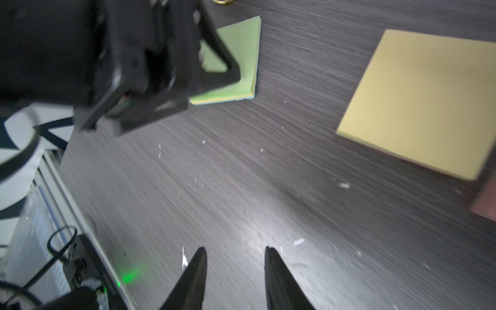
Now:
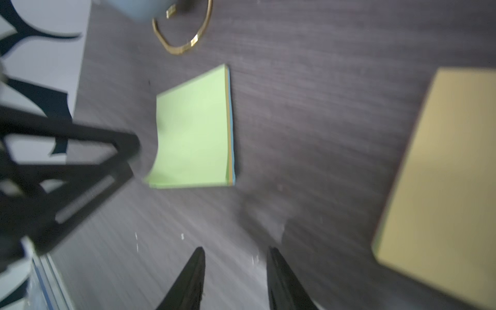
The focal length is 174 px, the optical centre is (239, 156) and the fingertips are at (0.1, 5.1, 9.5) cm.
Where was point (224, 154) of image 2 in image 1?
[251, 75]
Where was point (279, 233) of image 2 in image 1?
[281, 131]
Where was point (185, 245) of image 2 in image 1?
[205, 147]
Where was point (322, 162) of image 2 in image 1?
[314, 84]
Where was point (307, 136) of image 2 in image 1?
[308, 69]
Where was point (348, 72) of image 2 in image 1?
[339, 30]
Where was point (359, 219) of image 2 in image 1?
[332, 118]
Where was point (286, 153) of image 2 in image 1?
[292, 79]
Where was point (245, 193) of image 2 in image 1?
[260, 106]
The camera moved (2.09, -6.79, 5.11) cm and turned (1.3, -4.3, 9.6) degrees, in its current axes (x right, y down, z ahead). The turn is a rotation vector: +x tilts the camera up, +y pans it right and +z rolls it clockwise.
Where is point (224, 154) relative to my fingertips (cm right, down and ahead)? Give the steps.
In image 1: (251, 75)
Lens distortion: small, but non-square pixels can throw off triangulation
Depth by eye ≈ 12.1 cm
Right of the camera = (x - centre x) * depth / focal length = (224 - 239) * 12.1 / 174 = -1.0 cm
Down from the camera = (y - centre y) * depth / focal length = (154 - 156) * 12.1 / 174 = -0.1 cm
Offset = (right, down, depth) - fingertips = (-1.0, -0.1, 12.1) - (0.1, 5.1, 9.5) = (-1.1, -5.2, 2.6) cm
Would closing now pinch that exact spot? no
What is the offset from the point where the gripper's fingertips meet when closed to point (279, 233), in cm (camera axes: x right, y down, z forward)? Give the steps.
In image 1: (281, 131)
Lens distortion: small
With the camera's turn undone = (281, 131) rotated by (-1.3, 4.3, -9.6) degrees = (290, 127)
Disparity in y = 127 - 233 = -106 px
Pixels from centre = 127 - 156 = -29 px
Depth = (focal length * move down - pixels from centre * move ahead) / disparity = (174 * (-6.79) - (-29) * 5.11) / (-106) = (-1181.46 - (-148.19)) / (-106) = -1033.27 / (-106) = 9.7 cm
Right of the camera ≈ 2.3 cm
Down from the camera ≈ 4.0 cm
Offset = (right, down, depth) - fingertips = (2.3, 4.0, 9.7) - (0.1, 5.1, 9.5) = (2.2, -1.1, 0.2) cm
Would closing now pinch that exact spot? maybe
